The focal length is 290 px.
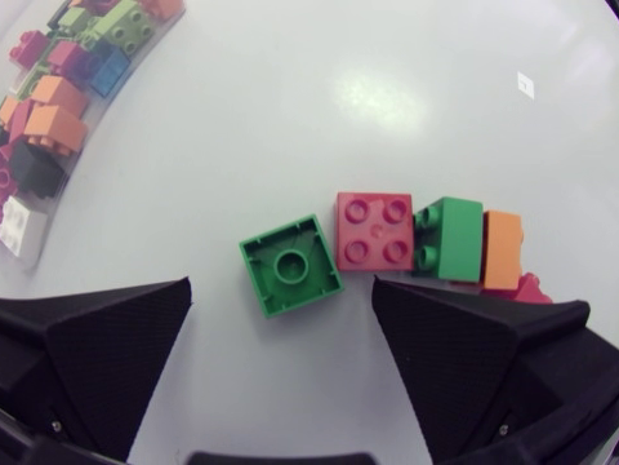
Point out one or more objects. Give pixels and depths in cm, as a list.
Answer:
- pink brick (373, 230): 11.3 cm

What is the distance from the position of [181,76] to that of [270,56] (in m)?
0.056

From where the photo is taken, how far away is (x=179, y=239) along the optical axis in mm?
133

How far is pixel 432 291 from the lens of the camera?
2.93 inches

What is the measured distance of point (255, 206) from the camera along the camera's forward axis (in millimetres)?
135

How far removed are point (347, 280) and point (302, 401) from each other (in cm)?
6.2

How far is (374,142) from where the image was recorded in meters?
0.139

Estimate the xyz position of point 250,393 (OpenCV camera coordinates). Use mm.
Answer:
(-26, 78, 124)

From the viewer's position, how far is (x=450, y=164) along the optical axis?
0.137m

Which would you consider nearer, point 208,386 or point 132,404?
point 132,404

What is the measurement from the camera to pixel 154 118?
0.142m

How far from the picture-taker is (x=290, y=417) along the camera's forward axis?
0.123 metres

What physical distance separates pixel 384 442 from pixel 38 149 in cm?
24.1

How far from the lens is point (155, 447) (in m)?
0.119

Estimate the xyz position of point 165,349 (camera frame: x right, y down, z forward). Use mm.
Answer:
(-46, 39, 83)

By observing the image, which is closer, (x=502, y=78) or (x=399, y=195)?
(x=399, y=195)

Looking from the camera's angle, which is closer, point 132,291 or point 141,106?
point 132,291

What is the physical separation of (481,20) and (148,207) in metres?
0.266
